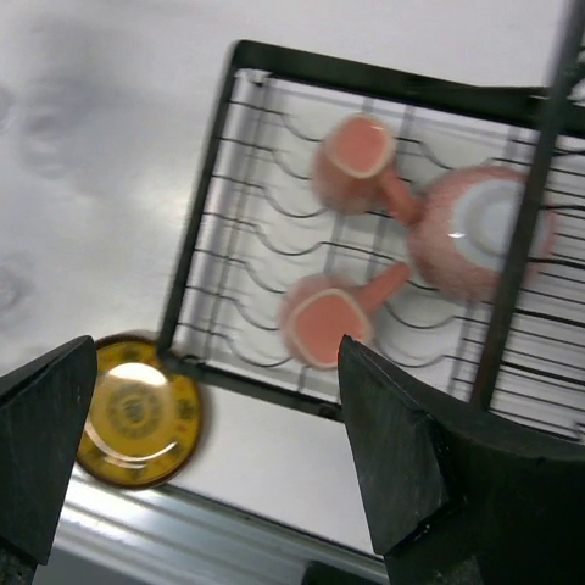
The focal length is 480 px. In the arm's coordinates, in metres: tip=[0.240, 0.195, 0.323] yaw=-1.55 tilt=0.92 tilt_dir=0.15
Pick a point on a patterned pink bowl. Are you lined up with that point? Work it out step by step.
Patterned pink bowl: at (458, 240)
Spot straight below the gripper: (276, 323)
Offset right in the picture ≈ 0.139 m
Offset up in the picture ≈ 0.064 m
Picture right, in the arm's axes = (cos(yaw), sin(yaw)) = (cos(-1.55), sin(-1.55)) = (0.021, -1.000)
Picture up, in the arm's axes = (-sin(yaw), cos(yaw)) = (1.000, 0.021)
Move = offset right × picture right + offset up × picture up = 0.139 × (0.021, -1.000) + 0.064 × (1.000, 0.021) = (0.067, -0.138) m
Target = tip + move = (0.240, 0.195) + (0.067, -0.138) = (0.307, 0.057) m
Length of the move = √(0.067² + (-0.138)²) = 0.153 m
Lined up (within 0.02 m)? 0.153 ≥ 0.02, so no
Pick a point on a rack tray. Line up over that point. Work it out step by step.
Rack tray: at (261, 232)
Spot straight below the gripper: (276, 323)
Offset right in the picture ≈ -0.020 m
Offset up in the picture ≈ 0.082 m
Picture right, in the arm's axes = (cos(yaw), sin(yaw)) = (cos(-1.55), sin(-1.55)) = (0.021, -1.000)
Picture up, in the arm's axes = (-sin(yaw), cos(yaw)) = (1.000, 0.021)
Move = offset right × picture right + offset up × picture up = -0.020 × (0.021, -1.000) + 0.082 × (1.000, 0.021) = (0.082, 0.022) m
Target = tip + move = (0.240, 0.195) + (0.082, 0.022) = (0.322, 0.217) m
Length of the move = √(0.082² + 0.022²) = 0.085 m
Lined up to begin with (within 0.02 m)? 0.085 ≥ 0.02, so no
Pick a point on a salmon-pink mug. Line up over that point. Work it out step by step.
Salmon-pink mug: at (356, 177)
Spot straight below the gripper: (276, 323)
Offset right in the picture ≈ 0.059 m
Offset up in the picture ≈ 0.105 m
Picture right, in the arm's axes = (cos(yaw), sin(yaw)) = (cos(-1.55), sin(-1.55)) = (0.021, -1.000)
Picture up, in the arm's axes = (-sin(yaw), cos(yaw)) = (1.000, 0.021)
Move = offset right × picture right + offset up × picture up = 0.059 × (0.021, -1.000) + 0.105 × (1.000, 0.021) = (0.106, -0.057) m
Target = tip + move = (0.240, 0.195) + (0.106, -0.057) = (0.346, 0.138) m
Length of the move = √(0.106² + (-0.057)²) = 0.120 m
Lined up to begin with (within 0.02 m)? 0.120 ≥ 0.02, so no
